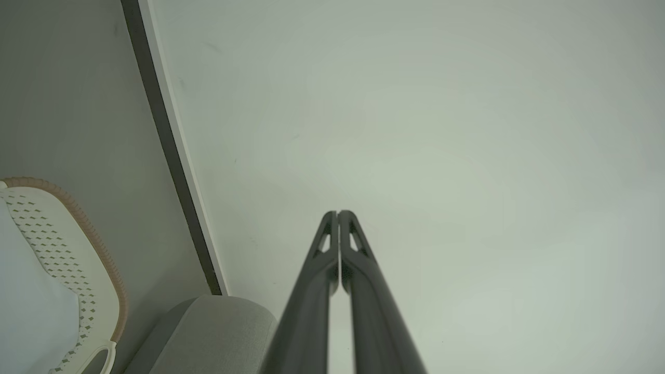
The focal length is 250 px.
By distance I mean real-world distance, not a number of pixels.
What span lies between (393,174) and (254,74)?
0.434 meters

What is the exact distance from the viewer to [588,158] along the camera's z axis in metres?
0.647

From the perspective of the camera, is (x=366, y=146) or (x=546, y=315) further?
(x=546, y=315)

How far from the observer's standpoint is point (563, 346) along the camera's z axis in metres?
1.065

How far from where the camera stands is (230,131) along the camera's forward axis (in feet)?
2.162

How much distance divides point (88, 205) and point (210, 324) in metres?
0.376

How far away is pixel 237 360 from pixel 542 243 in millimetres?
944

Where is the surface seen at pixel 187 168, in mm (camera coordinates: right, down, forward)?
(-409, -85, 705)

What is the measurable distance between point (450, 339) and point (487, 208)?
659 millimetres

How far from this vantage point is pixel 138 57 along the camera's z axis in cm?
57.6

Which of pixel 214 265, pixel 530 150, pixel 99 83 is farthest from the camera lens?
pixel 214 265

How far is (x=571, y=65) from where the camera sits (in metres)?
0.547

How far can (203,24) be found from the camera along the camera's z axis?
0.541 meters

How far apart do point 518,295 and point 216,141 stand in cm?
115.1

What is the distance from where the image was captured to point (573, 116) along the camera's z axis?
600 mm

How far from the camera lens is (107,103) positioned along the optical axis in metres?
0.519

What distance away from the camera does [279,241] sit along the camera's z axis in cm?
83.6

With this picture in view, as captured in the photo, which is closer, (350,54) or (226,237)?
(350,54)

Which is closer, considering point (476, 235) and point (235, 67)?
point (235, 67)

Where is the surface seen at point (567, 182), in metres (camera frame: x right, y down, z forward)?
(0.657, -0.045, 0.685)

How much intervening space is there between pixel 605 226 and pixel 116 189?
4.454 ft

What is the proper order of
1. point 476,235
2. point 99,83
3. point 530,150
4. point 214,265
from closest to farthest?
point 99,83 → point 530,150 → point 476,235 → point 214,265

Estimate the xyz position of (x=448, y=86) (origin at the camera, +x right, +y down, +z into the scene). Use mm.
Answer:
(271, -264, 588)
